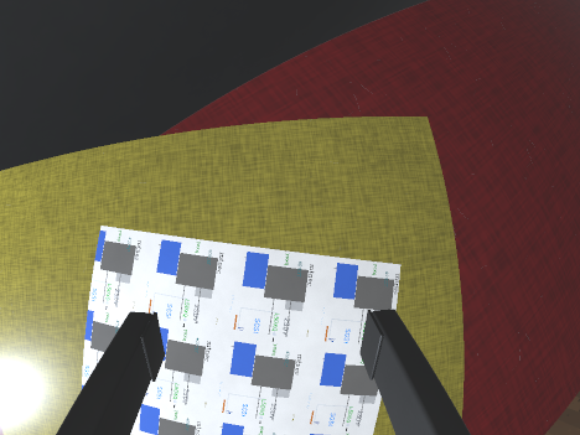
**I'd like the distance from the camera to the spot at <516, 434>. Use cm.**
Maybe 25.9 cm.

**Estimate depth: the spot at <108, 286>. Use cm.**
Maybe 27.4 cm.

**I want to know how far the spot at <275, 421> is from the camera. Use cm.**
That's 25.7 cm.

